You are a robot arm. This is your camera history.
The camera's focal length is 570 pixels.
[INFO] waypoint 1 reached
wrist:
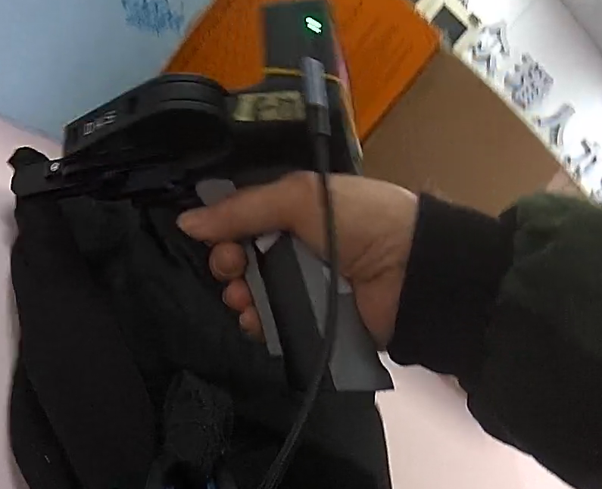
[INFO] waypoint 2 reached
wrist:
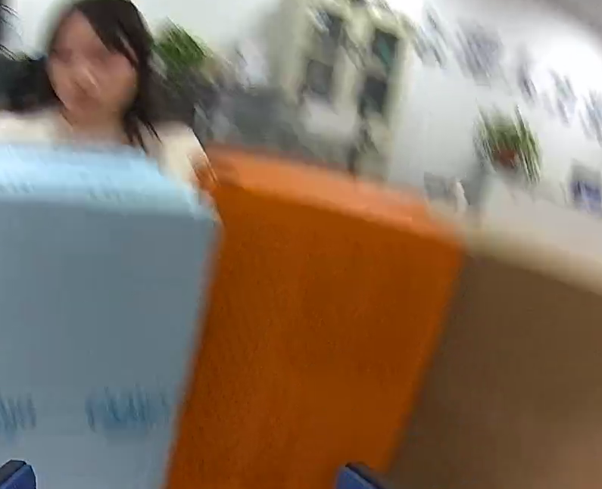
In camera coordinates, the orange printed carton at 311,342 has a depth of 0.427 m.
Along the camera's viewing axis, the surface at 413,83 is 4.165 m out.
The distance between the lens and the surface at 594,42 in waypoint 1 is 4.483 m.
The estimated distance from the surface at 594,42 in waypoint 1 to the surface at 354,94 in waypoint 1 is 5.041 m.
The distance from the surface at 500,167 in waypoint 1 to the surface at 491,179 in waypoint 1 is 0.017 m.
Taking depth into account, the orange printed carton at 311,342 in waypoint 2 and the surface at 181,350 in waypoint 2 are 0.115 m apart.
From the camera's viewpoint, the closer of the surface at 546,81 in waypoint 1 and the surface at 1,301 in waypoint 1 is the surface at 1,301 in waypoint 1.
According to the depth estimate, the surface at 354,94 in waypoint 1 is 0.585 m from the camera.
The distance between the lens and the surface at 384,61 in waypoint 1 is 0.572 m.
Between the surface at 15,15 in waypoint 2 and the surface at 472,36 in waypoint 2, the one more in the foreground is the surface at 15,15 in waypoint 2.
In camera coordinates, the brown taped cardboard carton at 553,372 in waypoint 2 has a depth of 0.479 m.
